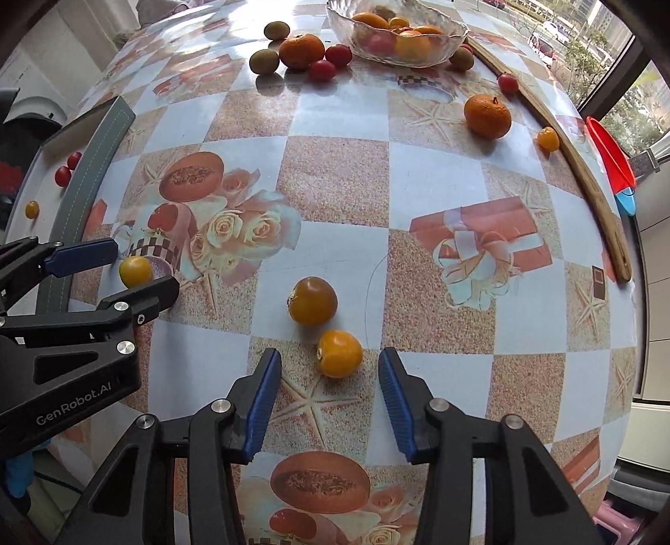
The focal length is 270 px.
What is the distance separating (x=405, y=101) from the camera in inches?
6.57

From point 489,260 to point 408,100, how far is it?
0.133 m

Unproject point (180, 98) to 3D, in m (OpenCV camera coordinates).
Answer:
(-0.145, -0.170, 0.180)

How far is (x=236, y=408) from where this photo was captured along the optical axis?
73 millimetres

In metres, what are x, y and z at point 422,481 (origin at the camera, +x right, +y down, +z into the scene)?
(0.049, 0.113, 0.105)

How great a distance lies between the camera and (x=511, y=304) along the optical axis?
0.129m

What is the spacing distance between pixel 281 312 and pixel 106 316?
0.280ft

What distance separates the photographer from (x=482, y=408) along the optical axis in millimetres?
115

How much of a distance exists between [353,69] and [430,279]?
0.613 feet

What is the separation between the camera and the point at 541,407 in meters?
0.111

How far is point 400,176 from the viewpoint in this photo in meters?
0.149

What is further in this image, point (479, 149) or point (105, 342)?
point (479, 149)

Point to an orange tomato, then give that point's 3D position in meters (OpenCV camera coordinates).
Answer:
(338, 353), at (0.002, 0.034, 0.109)

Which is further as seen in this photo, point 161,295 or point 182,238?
point 182,238

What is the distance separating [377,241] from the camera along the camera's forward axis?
5.44 inches

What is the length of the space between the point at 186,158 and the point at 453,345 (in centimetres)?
21.1

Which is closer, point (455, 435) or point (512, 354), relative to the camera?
point (455, 435)

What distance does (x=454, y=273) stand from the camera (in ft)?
0.438
